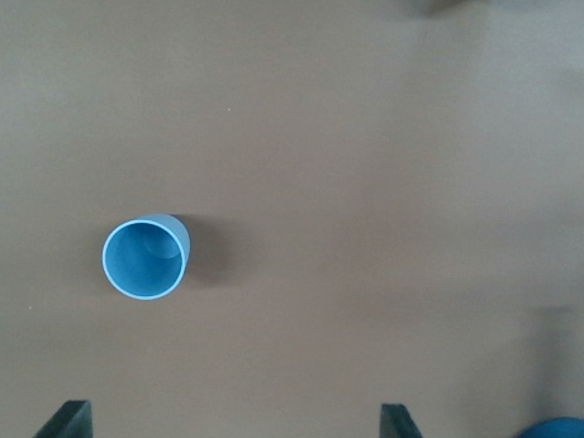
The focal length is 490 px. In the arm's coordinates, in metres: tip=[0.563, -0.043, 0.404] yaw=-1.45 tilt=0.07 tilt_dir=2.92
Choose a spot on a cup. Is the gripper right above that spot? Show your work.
Cup: at (145, 257)
Spot straight below the gripper: (268, 226)
Offset right in the picture ≈ -0.138 m
Offset up in the picture ≈ -0.031 m
Picture right, in the arm's axes = (cos(yaw), sin(yaw)) = (cos(-1.45), sin(-1.45)) = (0.121, -0.993)
Picture up, in the arm's axes = (-sin(yaw), cos(yaw)) = (0.993, 0.121)
Move = offset right × picture right + offset up × picture up = -0.138 × (0.121, -0.993) + (-0.031) × (0.993, 0.121) = (-0.047, 0.133) m
Target = tip + move = (0.563, -0.043) + (-0.047, 0.133) = (0.516, 0.090) m
Length of the move = √((-0.047)² + 0.133²) = 0.141 m
Lined up (within 0.02 m)? 0.141 ≥ 0.02, so no
